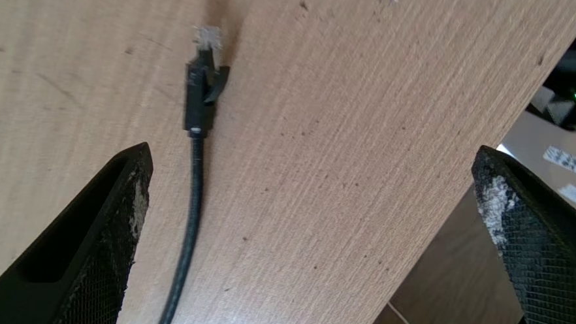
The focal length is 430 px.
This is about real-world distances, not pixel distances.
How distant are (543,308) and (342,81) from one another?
10.6 cm

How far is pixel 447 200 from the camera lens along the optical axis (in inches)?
7.08

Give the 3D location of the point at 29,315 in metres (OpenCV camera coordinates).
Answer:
(-0.040, 0.023, 0.063)

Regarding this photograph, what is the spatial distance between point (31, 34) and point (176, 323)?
0.15 m

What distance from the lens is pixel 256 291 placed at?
0.20 metres

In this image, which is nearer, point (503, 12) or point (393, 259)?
point (503, 12)

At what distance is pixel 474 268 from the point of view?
1.05m

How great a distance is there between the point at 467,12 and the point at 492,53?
18mm

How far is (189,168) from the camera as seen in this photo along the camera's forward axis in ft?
0.61

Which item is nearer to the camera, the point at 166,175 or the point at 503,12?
the point at 503,12

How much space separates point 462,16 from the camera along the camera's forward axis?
0.16 meters

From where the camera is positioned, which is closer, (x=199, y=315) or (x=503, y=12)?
(x=503, y=12)

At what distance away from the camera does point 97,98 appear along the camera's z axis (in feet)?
0.59

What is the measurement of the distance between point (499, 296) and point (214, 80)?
1.12 metres

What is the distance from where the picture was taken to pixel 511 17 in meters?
0.16

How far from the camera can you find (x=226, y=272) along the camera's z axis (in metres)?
0.20

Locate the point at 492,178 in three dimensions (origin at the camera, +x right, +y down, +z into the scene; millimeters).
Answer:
(52, 4, 109)

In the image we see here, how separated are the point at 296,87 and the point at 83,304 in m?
0.12

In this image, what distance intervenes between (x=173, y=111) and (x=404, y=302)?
103.5 centimetres

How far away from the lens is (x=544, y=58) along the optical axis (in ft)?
0.53

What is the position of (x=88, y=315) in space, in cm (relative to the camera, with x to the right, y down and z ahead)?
(-3.7, 2.8, 7.6)
